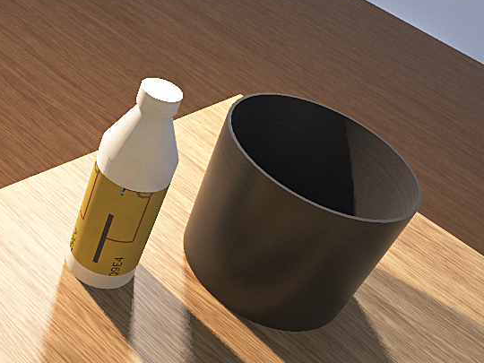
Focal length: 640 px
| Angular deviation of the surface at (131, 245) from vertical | 0° |
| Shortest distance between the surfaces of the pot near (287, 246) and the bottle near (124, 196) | 4.5 centimetres |
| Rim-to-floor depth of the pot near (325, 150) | 12.4 centimetres |
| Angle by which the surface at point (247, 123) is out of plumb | 2° |
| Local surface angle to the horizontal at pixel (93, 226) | 90° |
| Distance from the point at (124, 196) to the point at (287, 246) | 13.0 centimetres |
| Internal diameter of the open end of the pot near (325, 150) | 16.8 centimetres |
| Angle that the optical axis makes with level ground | 32° |
